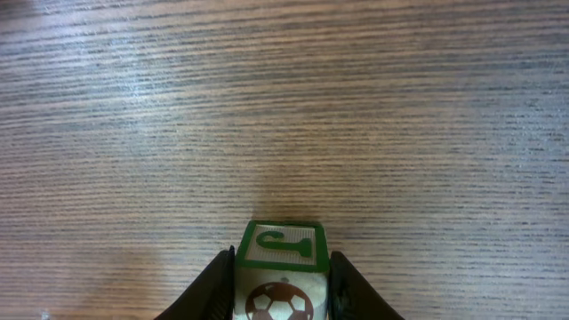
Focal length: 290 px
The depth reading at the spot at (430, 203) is 10.7 centimeters.
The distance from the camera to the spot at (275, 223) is 11.5 centimeters.
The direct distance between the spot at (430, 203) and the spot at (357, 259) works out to 3.6 centimeters.
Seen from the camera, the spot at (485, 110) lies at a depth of 9.7 centimeters.
